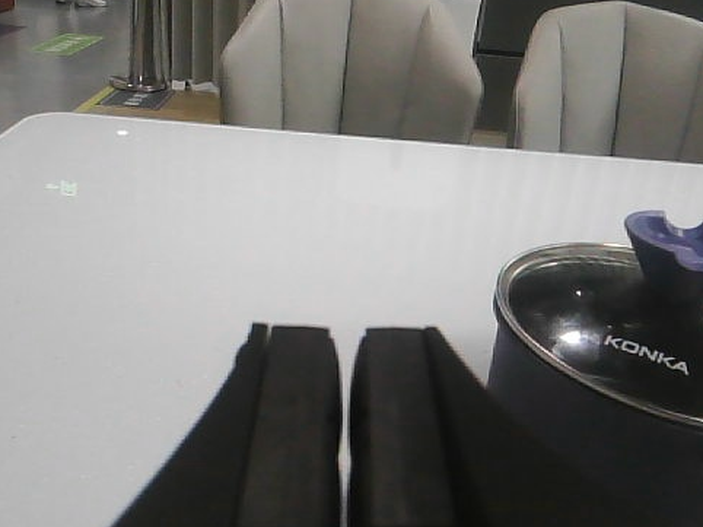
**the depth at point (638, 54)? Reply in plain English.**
Around 135.4 centimetres.

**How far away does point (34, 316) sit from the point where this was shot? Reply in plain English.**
47.5 centimetres.

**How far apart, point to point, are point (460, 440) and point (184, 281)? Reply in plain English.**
Looks like 47.1 centimetres.

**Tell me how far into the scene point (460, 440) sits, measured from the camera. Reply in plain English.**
Depth: 8.5 centimetres.

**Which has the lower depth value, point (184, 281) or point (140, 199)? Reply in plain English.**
Point (184, 281) is in front.

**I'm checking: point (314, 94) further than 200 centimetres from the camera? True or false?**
false

